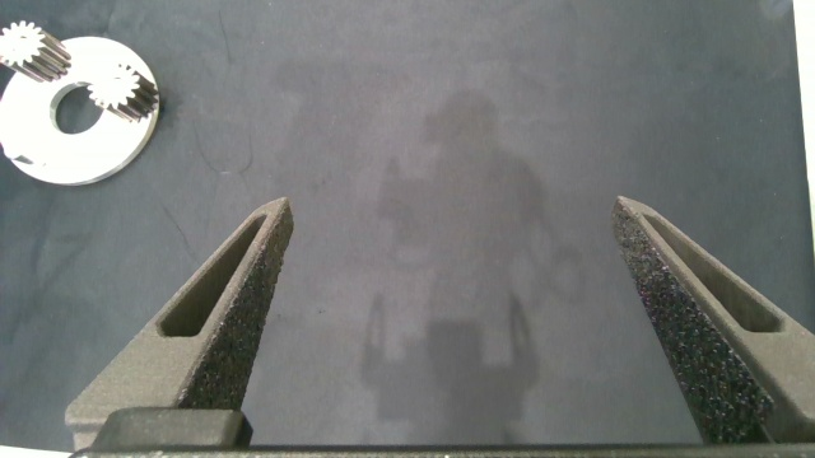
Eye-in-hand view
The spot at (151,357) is 26.2 cm above the table.
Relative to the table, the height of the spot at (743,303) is 24.5 cm.
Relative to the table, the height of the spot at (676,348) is 23.7 cm.
